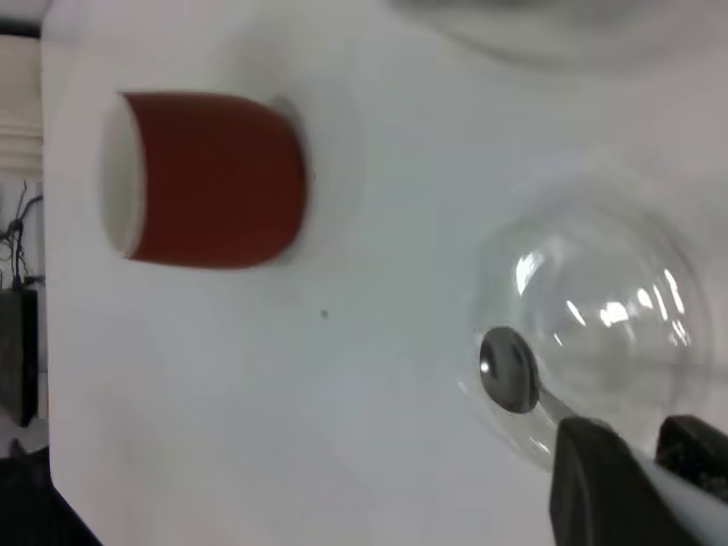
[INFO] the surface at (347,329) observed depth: 0.346 metres
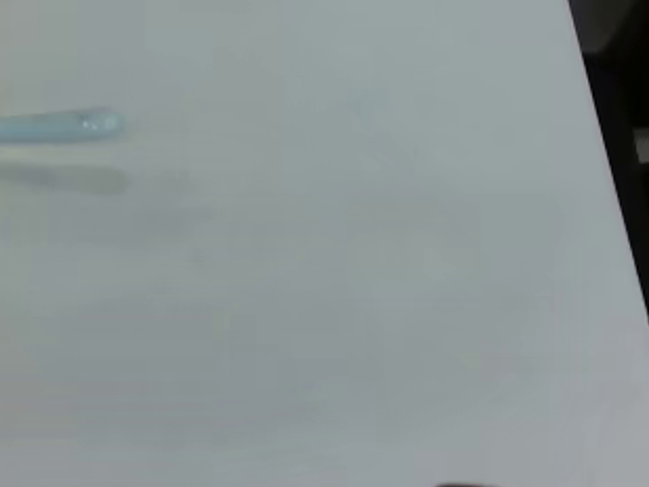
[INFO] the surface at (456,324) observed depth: 0.532 metres
